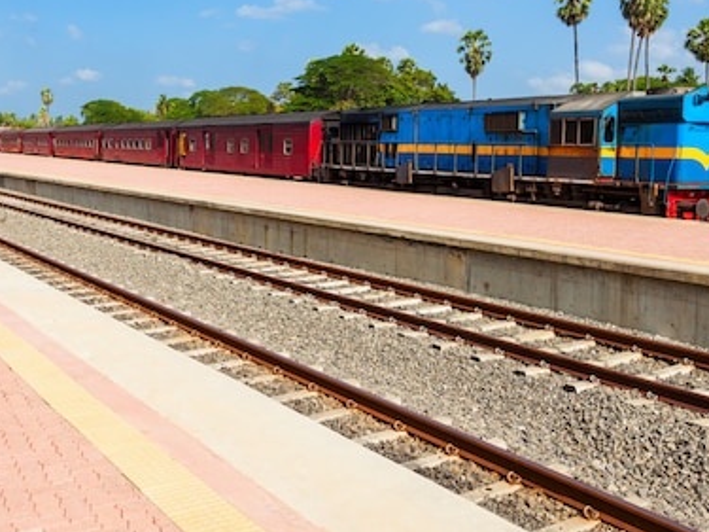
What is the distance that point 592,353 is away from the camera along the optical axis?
10.0 meters

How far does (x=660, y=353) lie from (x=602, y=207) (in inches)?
495

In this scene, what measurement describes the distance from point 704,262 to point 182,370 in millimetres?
8801

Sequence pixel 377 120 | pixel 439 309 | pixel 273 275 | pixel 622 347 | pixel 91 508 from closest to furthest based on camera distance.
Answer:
pixel 91 508
pixel 622 347
pixel 439 309
pixel 273 275
pixel 377 120

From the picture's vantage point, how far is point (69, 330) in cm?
947

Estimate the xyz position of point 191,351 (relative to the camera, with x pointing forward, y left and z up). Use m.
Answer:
(9.32, 1.96, -1.02)

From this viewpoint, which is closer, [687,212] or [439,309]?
[439,309]

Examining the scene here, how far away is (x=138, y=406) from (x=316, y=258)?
35.5 ft

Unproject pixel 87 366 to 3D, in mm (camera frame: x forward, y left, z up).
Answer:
(7936, 2760, -1039)

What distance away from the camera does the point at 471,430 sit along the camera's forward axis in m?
7.26

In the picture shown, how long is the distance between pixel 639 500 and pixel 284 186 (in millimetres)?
26266

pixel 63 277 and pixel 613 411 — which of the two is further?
pixel 63 277

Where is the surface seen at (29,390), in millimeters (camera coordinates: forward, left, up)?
(6975, 2972, -1144)

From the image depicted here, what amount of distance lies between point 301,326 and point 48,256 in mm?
7757

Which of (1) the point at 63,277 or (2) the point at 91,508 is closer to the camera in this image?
(2) the point at 91,508

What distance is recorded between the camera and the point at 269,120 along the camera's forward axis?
36450 millimetres

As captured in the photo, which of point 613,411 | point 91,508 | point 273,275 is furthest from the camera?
point 273,275

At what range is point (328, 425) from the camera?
23.6 ft

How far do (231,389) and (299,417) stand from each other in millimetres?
981

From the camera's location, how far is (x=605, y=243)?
49.5 feet

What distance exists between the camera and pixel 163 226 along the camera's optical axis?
23.6 m

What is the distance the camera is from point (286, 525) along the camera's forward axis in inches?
189

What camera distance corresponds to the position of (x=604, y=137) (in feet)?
69.5
